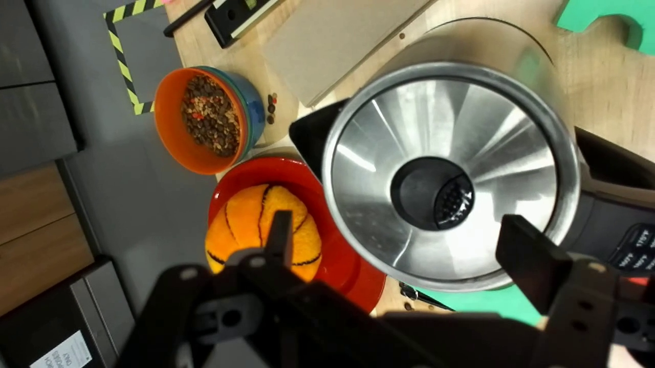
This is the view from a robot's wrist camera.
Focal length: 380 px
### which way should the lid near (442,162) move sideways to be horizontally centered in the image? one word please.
Left

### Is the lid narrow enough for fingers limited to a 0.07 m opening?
No

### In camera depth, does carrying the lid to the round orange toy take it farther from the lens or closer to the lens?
Farther

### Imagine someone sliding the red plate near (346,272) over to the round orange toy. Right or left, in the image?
Left

